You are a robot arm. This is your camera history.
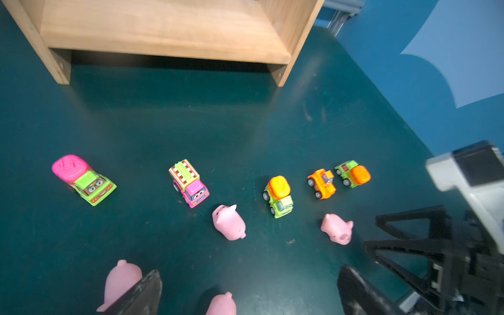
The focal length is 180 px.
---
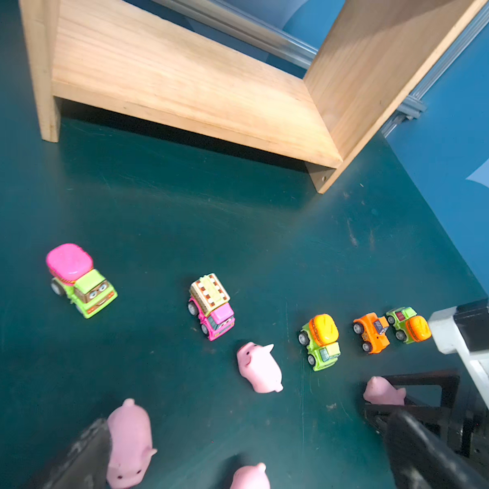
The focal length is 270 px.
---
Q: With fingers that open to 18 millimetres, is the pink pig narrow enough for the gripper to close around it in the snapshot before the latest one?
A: No.
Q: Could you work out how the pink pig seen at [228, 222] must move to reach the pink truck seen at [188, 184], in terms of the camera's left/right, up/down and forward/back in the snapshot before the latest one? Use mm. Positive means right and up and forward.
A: (-49, 42, 1)
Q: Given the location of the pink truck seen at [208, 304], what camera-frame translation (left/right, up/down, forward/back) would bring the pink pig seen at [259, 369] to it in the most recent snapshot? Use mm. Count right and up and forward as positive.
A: (-45, 53, -1)
